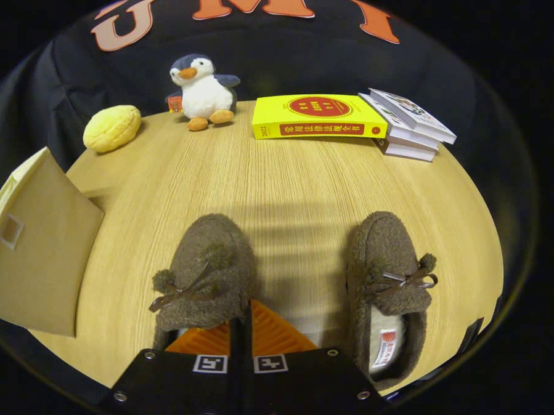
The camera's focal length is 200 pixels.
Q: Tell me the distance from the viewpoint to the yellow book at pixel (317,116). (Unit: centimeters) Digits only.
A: 34.0
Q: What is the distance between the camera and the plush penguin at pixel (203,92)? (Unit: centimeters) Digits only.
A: 35.5
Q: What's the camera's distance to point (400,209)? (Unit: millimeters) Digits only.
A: 272
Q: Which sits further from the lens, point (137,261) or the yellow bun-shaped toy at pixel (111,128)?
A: yellow bun-shaped toy at pixel (111,128)
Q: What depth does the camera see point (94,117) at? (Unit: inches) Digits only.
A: 12.2
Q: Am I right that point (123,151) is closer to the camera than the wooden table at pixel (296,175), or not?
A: Nope
